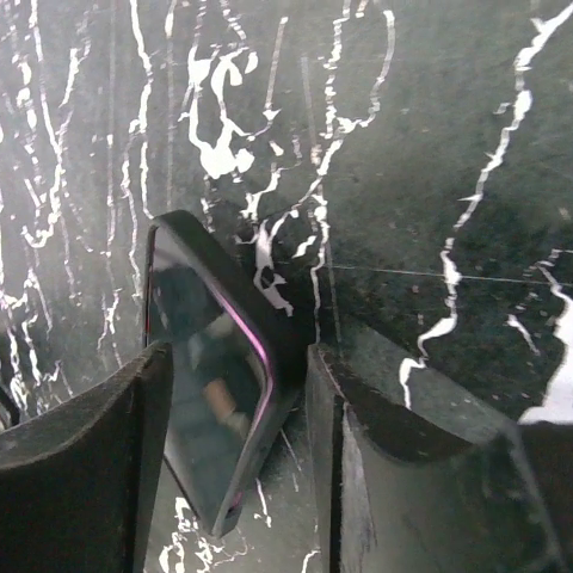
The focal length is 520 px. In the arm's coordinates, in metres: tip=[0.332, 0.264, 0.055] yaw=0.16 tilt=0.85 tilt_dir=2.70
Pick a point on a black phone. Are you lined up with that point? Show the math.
Black phone: at (216, 394)
Going straight down, the gripper lands at: (254, 343)
Gap right in the image ≈ -0.022 m
Gap up in the image ≈ -0.031 m
Image right, in the arm's axes = (cos(yaw), sin(yaw)) = (cos(0.16), sin(0.16)) = (0.987, 0.159)
Image up, in the arm's axes = (-sin(yaw), cos(yaw)) = (-0.159, 0.987)
Move = gap right * image right + gap up * image up = -0.022 * (0.987, 0.159) + (-0.031) * (-0.159, 0.987) = (-0.017, -0.034) m
New position = tip + move = (0.332, 0.264) + (-0.017, -0.034) = (0.315, 0.230) m
Distance to move = sqrt((-0.017)^2 + (-0.034)^2) = 0.038 m
Lined up (within 0.02 m)? 0.038 >= 0.02, so no
